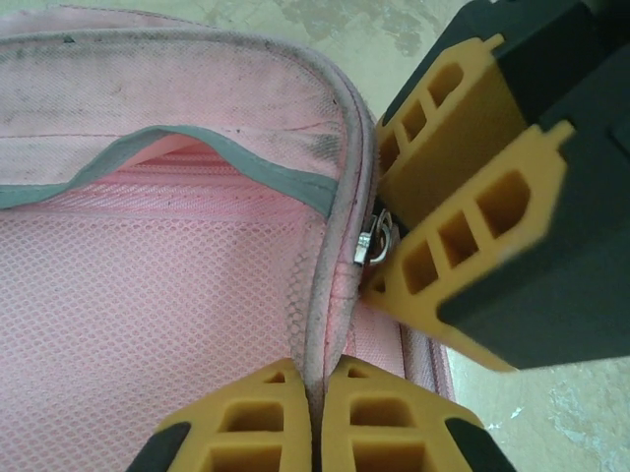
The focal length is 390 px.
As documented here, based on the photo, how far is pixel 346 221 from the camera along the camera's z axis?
8.5 cm

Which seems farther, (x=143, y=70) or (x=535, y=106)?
(x=143, y=70)

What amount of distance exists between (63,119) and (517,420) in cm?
27.0

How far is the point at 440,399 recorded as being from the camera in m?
0.069

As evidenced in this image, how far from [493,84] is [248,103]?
0.065 meters

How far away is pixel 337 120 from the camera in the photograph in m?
0.097

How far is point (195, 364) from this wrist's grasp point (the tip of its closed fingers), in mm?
35

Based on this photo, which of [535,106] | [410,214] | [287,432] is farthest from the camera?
[410,214]

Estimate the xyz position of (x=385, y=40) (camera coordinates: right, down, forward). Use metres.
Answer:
(0.067, -0.174, 0.344)

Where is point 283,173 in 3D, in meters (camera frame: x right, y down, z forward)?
(-0.007, -0.015, 0.097)

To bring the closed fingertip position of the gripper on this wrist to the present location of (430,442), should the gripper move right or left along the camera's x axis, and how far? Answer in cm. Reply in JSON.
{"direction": "right", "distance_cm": 1.7}

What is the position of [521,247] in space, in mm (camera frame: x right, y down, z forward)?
(33, 2, 60)

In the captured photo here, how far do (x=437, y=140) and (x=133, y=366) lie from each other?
0.331 ft

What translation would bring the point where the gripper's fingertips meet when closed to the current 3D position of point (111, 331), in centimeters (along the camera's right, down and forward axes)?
(-5.8, -0.6, 1.6)

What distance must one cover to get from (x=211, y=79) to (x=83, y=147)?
46 millimetres

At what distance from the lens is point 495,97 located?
0.084m

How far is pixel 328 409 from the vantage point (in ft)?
0.218

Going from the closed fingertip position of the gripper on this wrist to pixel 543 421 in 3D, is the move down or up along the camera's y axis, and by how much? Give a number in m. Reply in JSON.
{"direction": "down", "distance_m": 0.078}

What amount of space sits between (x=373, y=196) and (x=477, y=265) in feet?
0.103

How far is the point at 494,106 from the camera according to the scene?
8.5 centimetres

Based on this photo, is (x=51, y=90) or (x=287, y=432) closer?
(x=287, y=432)

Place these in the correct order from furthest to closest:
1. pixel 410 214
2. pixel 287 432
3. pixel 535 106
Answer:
pixel 410 214, pixel 535 106, pixel 287 432

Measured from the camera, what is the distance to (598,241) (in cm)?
5.1

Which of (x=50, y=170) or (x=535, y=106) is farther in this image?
(x=50, y=170)

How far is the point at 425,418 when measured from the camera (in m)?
0.063

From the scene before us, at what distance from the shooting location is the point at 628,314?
0.062 m

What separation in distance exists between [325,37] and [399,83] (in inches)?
2.94
